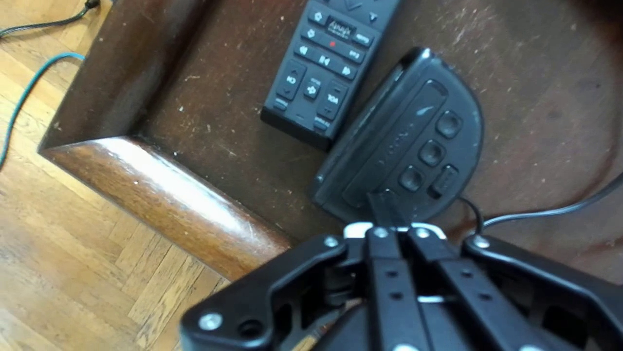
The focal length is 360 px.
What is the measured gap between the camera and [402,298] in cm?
8.7

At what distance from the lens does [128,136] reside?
218mm

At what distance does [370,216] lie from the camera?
148mm

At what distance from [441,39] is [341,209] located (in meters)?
0.11

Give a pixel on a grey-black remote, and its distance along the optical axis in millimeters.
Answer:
(321, 68), 191 millimeters

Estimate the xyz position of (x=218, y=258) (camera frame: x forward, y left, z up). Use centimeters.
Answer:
(19.8, 5.3, -4.5)

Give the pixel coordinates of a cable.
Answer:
[549,212]

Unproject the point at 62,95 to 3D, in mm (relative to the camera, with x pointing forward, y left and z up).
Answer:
(944, 666, 214)

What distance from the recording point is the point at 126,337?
1033mm

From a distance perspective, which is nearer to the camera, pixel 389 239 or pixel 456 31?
pixel 389 239

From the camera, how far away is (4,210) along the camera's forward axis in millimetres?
1007

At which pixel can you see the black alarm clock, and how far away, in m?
(445, 161), 0.170 m

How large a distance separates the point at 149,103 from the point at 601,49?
0.849 ft

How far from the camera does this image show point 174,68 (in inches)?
8.49

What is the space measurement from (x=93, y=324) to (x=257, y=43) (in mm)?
1143

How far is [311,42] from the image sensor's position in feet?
0.62

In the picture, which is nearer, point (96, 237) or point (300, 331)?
point (300, 331)

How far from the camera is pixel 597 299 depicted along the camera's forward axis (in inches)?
3.66

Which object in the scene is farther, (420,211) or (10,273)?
(10,273)

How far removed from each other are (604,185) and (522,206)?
0.05 metres

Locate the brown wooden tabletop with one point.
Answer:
(219, 161)
